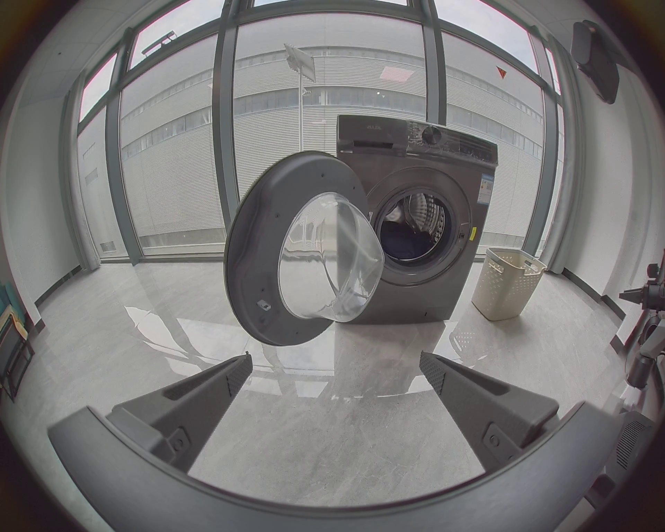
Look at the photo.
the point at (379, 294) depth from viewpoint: 73.4cm
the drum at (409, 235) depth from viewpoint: 76.1cm
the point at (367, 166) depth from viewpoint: 50.2cm
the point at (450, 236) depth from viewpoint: 60.2cm
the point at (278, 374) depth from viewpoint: 59.8cm
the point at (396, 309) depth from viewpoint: 76.7cm
